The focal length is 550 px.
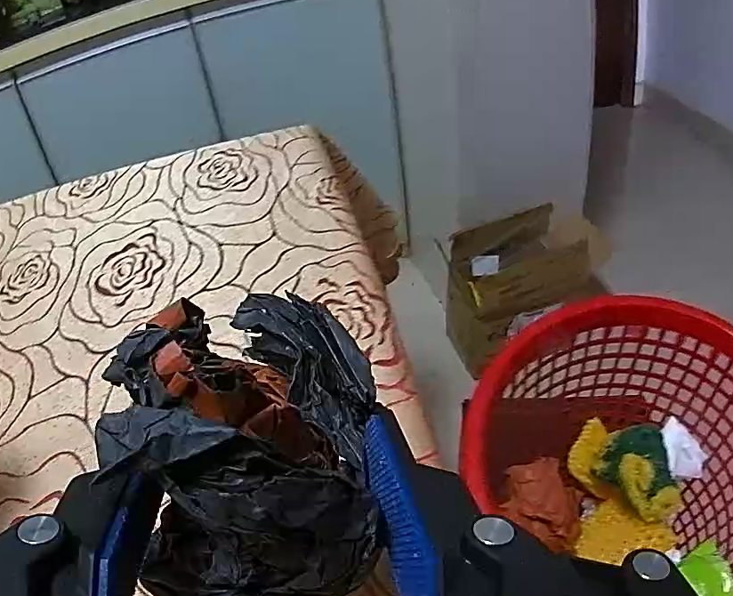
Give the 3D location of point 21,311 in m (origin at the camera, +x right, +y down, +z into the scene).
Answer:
(-0.248, 0.011, 0.341)

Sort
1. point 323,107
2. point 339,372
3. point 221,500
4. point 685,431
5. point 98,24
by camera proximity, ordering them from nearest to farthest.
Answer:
point 221,500 → point 339,372 → point 685,431 → point 98,24 → point 323,107

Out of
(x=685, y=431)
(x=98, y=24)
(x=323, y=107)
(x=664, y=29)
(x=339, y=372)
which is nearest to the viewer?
(x=339, y=372)

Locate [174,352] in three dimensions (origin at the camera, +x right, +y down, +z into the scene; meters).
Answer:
(-0.041, 0.012, 0.111)

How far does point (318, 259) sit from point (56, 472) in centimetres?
20.5

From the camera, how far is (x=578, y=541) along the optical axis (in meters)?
0.283

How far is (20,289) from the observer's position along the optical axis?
36.4cm

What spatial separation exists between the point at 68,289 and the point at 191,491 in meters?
0.326

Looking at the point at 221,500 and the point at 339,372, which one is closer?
the point at 221,500

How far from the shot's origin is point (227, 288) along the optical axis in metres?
0.340

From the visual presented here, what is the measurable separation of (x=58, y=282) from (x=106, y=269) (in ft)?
0.138

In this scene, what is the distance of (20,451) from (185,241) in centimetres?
19.5

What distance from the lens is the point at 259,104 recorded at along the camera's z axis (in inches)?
41.15

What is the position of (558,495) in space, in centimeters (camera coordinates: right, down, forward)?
(11.3, 11.0, 28.6)

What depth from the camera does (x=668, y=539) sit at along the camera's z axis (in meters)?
0.250

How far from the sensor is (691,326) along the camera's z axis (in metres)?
0.290

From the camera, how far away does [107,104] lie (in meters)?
0.928

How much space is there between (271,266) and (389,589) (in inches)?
8.66

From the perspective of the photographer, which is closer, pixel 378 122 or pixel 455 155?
pixel 455 155

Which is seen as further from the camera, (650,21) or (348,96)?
(650,21)

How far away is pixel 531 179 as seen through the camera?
3.468 feet

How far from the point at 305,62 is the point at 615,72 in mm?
1598

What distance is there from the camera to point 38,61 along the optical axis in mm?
832
